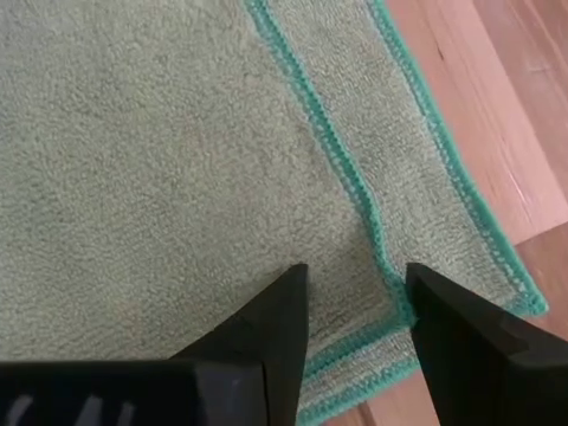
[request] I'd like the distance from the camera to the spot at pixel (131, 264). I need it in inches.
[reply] 4.5
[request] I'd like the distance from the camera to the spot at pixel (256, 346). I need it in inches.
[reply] 2.4
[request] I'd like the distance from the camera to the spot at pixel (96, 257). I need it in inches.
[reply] 4.5
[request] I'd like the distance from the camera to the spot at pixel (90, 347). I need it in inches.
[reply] 4.3
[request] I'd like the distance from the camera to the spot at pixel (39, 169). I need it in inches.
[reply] 4.6
